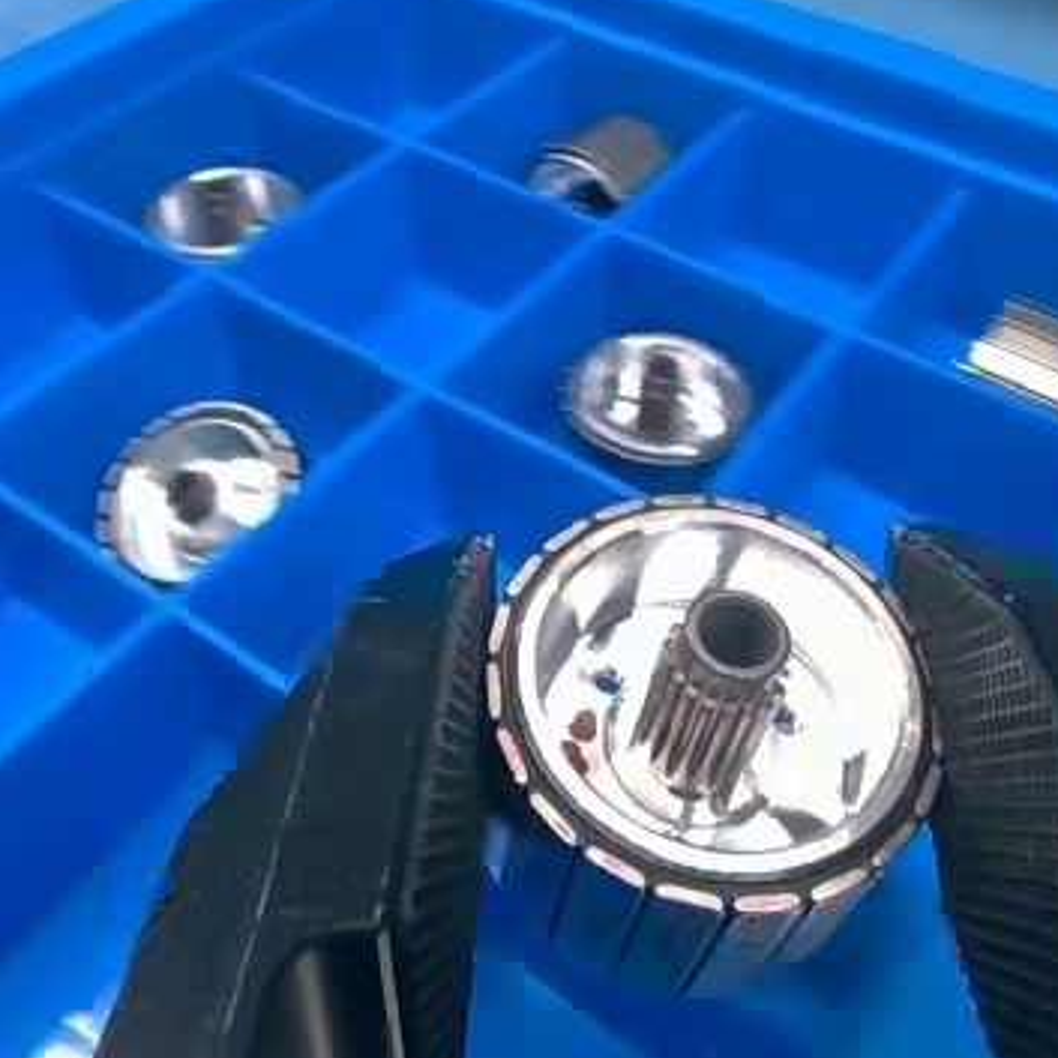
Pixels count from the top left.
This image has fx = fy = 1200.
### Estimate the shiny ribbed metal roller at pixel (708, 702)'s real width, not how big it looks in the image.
approx. 1.2 inches

